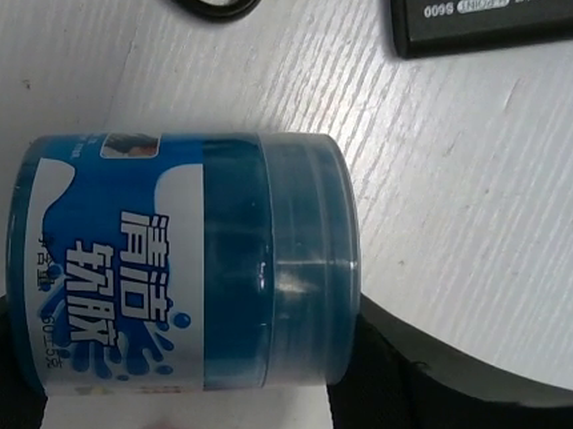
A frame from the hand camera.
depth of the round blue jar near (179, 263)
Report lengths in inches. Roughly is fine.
4 inches
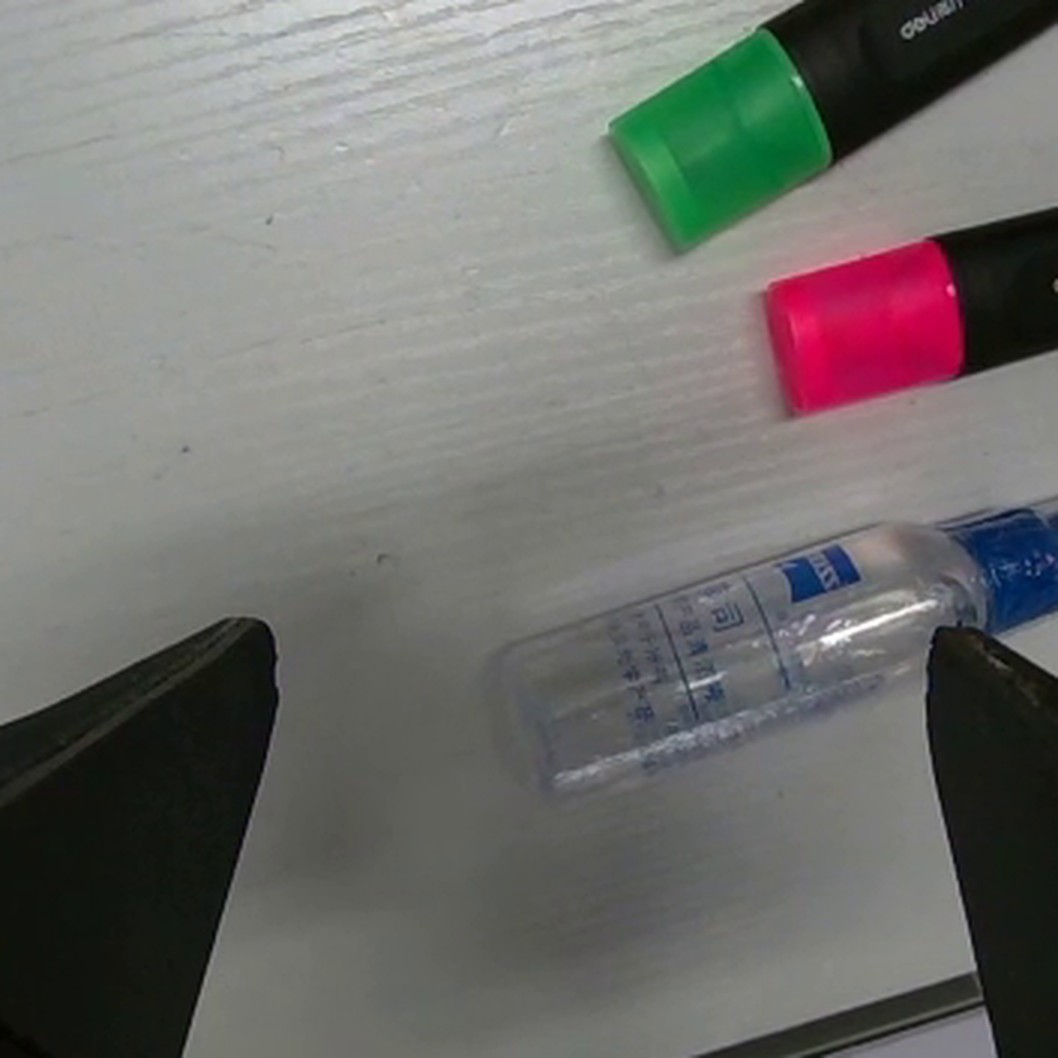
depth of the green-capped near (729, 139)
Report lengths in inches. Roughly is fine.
8 inches
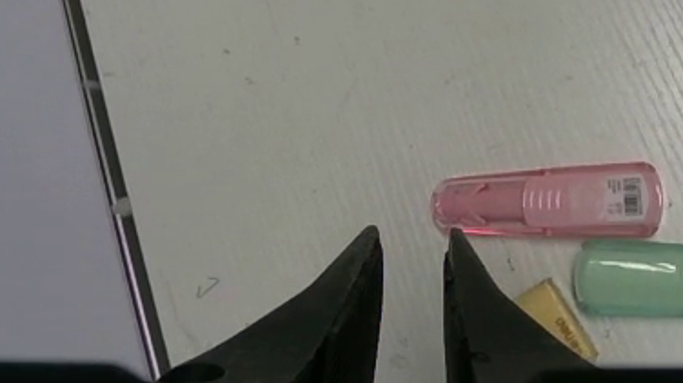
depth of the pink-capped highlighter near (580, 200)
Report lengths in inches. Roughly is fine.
10 inches
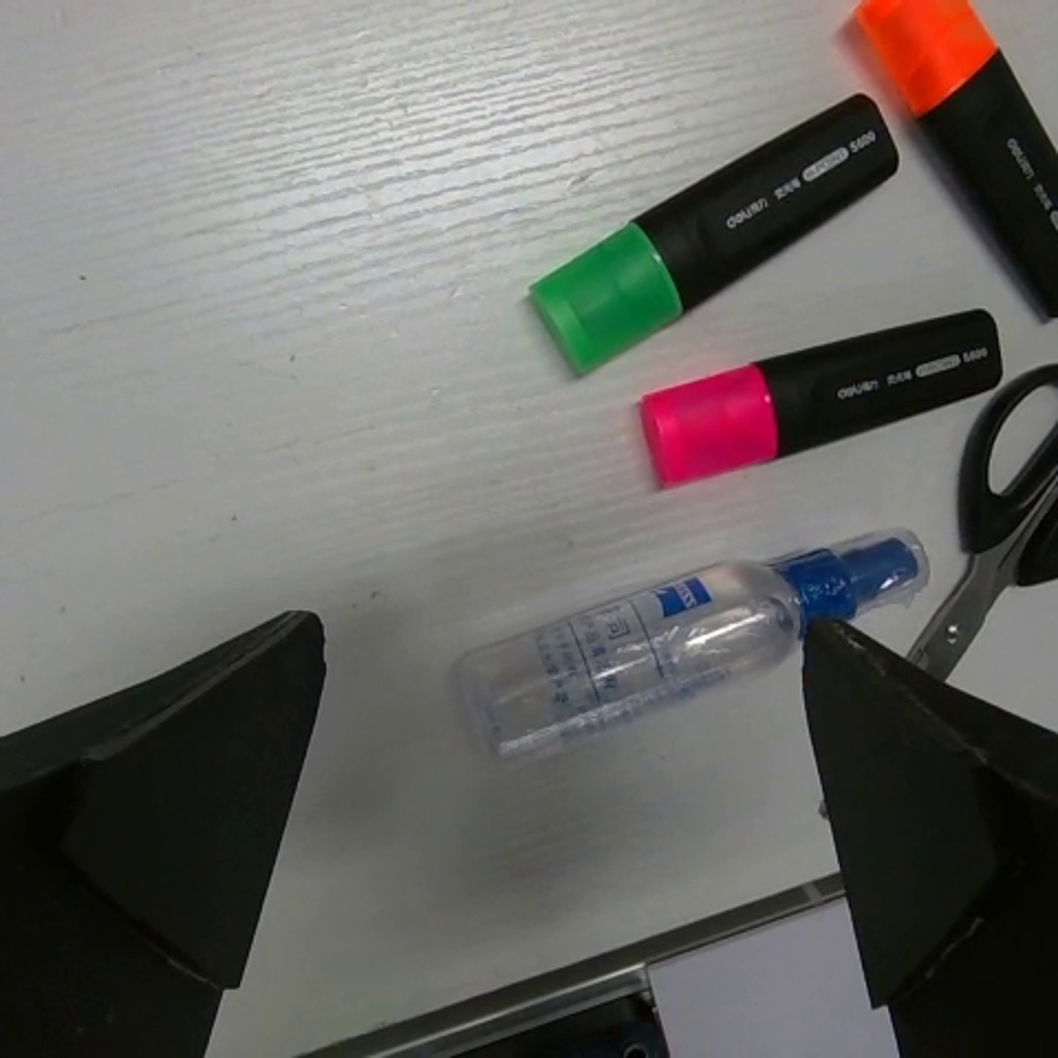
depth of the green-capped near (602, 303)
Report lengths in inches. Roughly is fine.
9 inches
